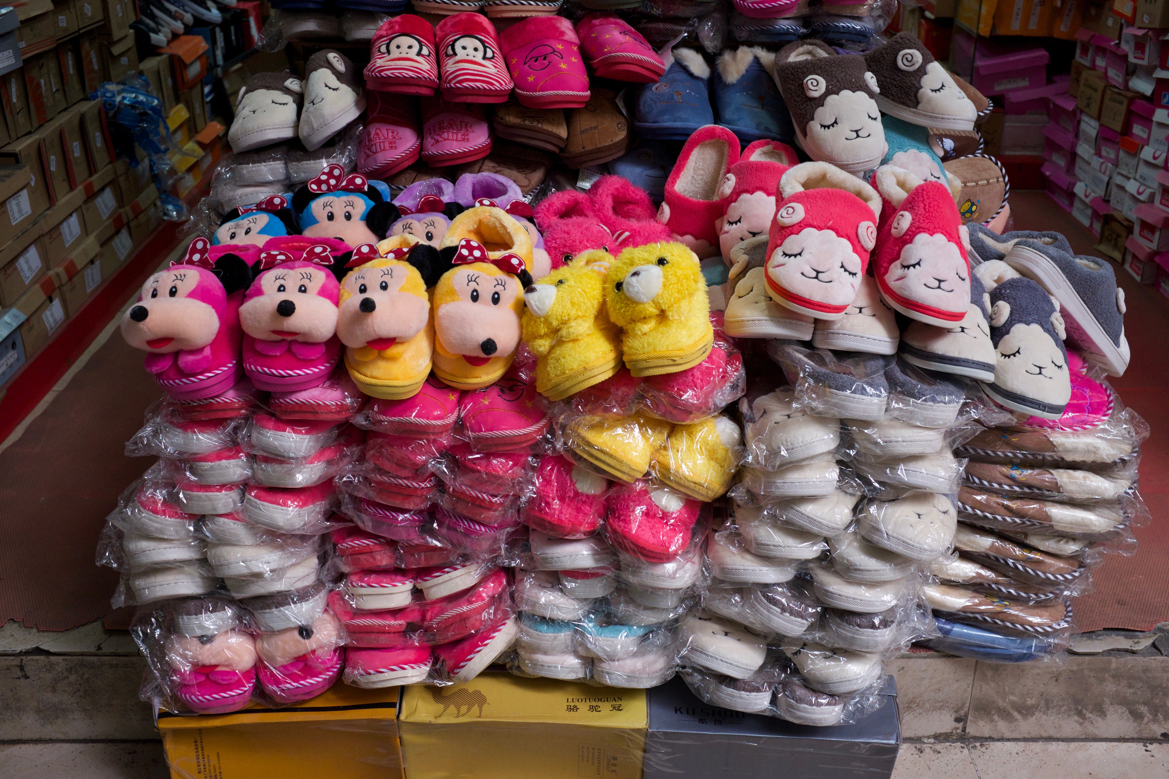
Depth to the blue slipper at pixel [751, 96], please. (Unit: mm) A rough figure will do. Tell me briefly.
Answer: 1382 mm.
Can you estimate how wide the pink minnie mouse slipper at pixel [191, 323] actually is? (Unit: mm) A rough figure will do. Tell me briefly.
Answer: I'd put it at 105 mm.
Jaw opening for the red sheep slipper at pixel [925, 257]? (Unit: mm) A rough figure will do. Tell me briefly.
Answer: That'd be about 86 mm.
